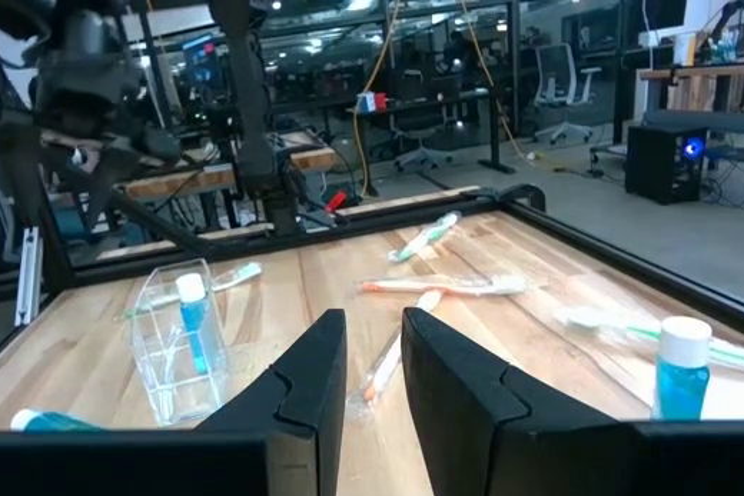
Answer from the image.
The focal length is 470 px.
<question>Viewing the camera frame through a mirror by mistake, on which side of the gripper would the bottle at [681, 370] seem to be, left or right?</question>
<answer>left</answer>
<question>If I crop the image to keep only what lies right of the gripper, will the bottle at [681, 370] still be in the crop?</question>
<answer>yes</answer>
